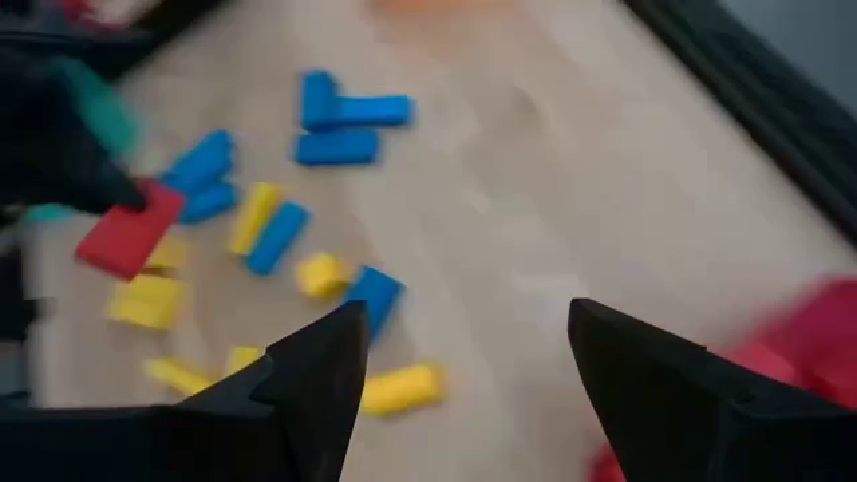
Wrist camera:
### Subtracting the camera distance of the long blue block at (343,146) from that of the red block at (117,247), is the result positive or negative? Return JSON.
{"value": "negative"}

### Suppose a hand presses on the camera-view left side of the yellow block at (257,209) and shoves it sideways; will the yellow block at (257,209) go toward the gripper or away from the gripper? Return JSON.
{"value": "toward the gripper"}

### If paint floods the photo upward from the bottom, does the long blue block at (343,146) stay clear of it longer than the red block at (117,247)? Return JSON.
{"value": "yes"}

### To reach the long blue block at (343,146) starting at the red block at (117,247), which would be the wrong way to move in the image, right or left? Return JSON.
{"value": "left"}

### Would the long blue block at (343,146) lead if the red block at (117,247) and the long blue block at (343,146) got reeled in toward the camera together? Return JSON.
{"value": "no"}

